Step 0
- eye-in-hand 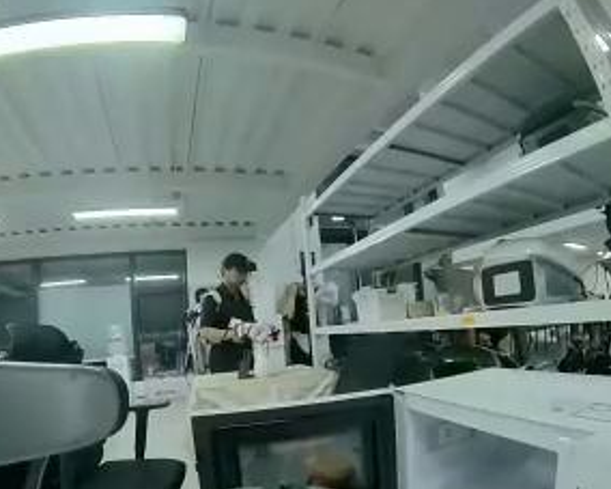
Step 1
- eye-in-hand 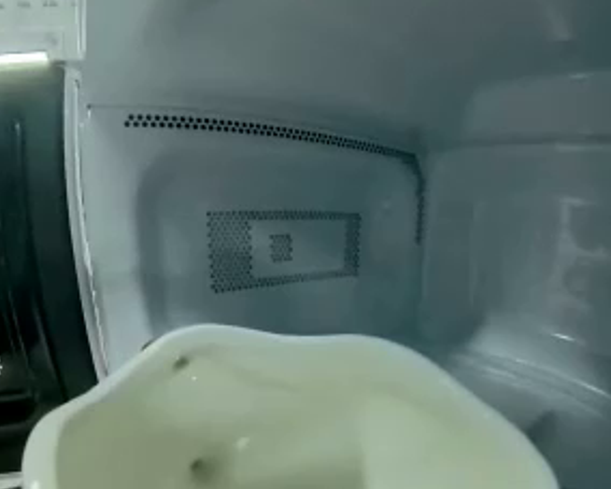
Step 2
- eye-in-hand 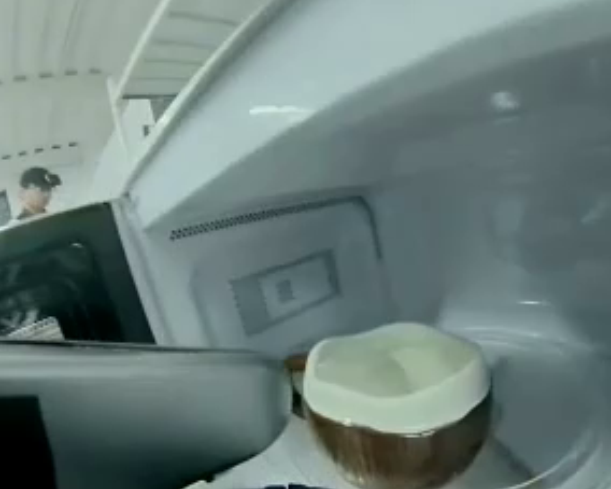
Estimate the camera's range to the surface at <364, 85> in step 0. Close to 8.3 feet.
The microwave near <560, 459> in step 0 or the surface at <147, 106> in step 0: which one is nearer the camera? The microwave near <560, 459> in step 0 sits closer.
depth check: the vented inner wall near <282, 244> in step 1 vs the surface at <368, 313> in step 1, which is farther The farther one is the surface at <368, 313> in step 1.
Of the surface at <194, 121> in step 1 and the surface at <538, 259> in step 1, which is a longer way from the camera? The surface at <538, 259> in step 1 is further away.
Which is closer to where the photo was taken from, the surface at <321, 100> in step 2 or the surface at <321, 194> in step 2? Going with the surface at <321, 100> in step 2.
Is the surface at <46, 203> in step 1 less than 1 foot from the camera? yes
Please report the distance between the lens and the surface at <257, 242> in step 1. 0.8 feet or so.
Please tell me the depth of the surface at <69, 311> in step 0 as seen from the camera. Its depth is about 13.6 feet.
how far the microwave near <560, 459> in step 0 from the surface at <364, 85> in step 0 8.9 feet
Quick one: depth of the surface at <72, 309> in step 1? I'd say 0.5 feet.
